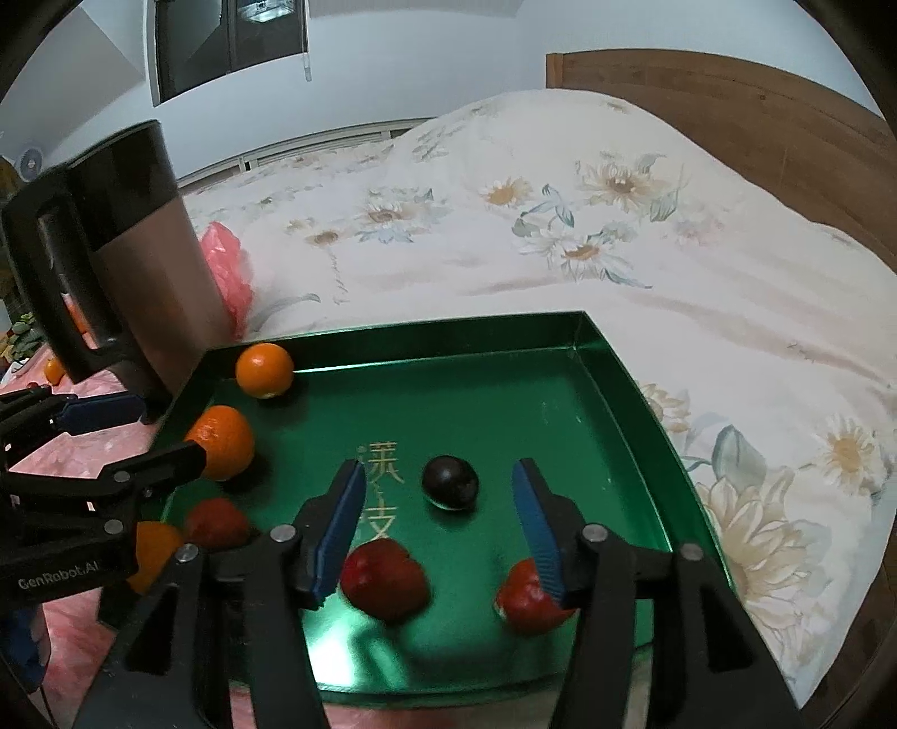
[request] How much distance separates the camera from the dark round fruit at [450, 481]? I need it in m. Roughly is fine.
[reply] approx. 0.15m
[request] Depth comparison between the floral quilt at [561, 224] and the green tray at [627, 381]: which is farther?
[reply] the floral quilt
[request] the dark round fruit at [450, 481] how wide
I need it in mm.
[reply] approx. 28mm
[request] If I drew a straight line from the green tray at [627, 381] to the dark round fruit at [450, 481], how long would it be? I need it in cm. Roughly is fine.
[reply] approx. 12cm
